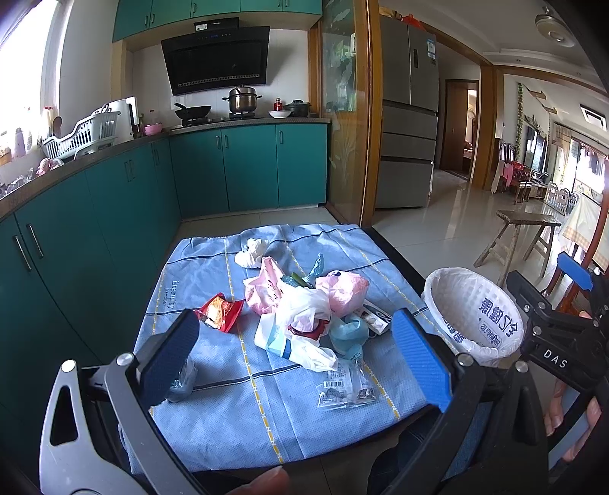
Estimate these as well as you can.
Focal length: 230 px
the blue cloth located at <213, 430> range from camera:
0.2 m.
the red snack bag located at <218, 312> depth from viewpoint:
0.4 m.
the crumpled white tissue located at <251, 253> observed depth:
0.5 m.
